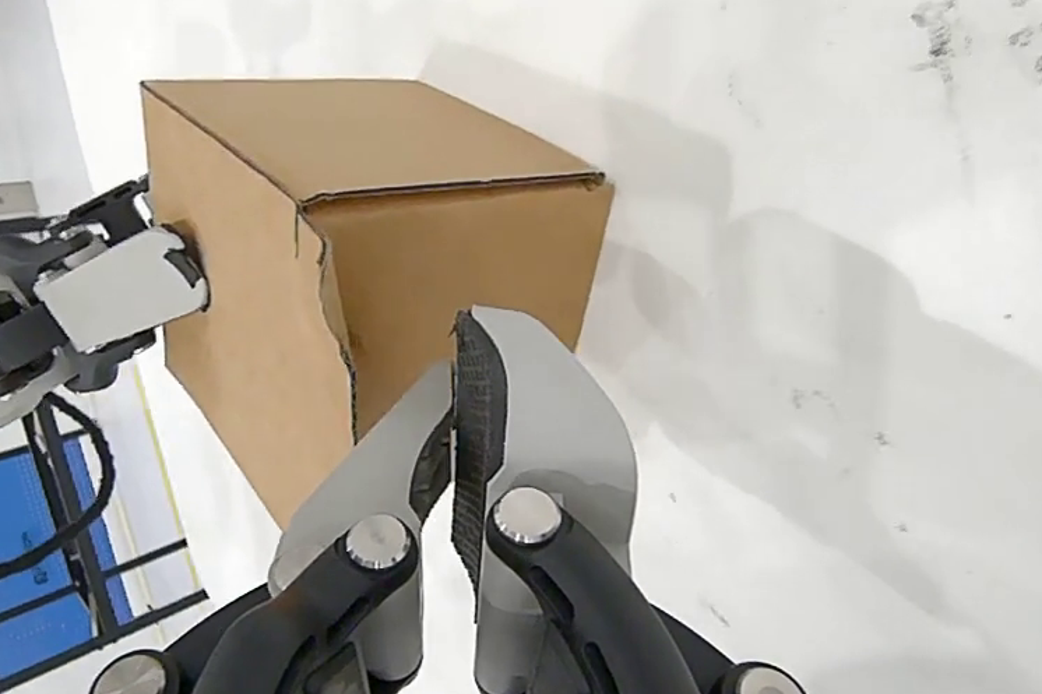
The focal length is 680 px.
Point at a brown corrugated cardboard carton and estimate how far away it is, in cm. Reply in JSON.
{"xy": [342, 218], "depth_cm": 12.1}
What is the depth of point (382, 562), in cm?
8.2
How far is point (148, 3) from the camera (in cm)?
34.5
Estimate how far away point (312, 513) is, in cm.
9.3
